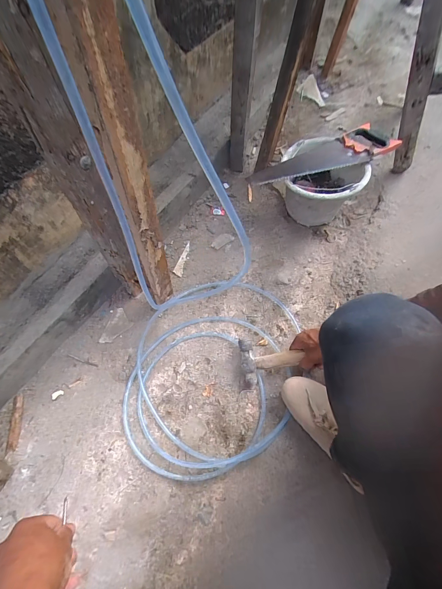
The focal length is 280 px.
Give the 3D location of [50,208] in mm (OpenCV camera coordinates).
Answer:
(-361, -182, 598)

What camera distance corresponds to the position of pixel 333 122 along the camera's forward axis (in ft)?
3.912

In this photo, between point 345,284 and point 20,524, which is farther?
point 345,284

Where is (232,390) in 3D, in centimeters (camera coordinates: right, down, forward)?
(2.7, 23.2, 68.6)

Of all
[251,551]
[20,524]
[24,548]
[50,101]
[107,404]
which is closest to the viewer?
[24,548]

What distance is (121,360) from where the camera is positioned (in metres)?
0.715

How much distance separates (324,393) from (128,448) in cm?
43.3

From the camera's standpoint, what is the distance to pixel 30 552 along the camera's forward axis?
25.5 cm

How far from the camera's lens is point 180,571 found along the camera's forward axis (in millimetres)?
532

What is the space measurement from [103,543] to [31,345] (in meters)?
0.421

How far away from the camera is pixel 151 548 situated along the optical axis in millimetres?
541

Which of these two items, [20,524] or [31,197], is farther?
[31,197]

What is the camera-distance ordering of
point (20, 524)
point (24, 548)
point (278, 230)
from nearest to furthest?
1. point (24, 548)
2. point (20, 524)
3. point (278, 230)

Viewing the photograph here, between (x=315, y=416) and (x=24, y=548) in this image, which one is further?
(x=315, y=416)

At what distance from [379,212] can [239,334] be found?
0.642m

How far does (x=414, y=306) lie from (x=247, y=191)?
86.7 centimetres

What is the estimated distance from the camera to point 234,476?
609mm

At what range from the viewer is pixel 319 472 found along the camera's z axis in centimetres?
57.4

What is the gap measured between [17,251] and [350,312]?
62.0 cm

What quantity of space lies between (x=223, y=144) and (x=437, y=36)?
622 millimetres

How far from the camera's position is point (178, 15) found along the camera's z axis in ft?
2.386

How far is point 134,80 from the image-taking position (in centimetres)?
60.3

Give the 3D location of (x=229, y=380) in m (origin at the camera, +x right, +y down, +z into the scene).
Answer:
(0.021, 0.211, 0.695)
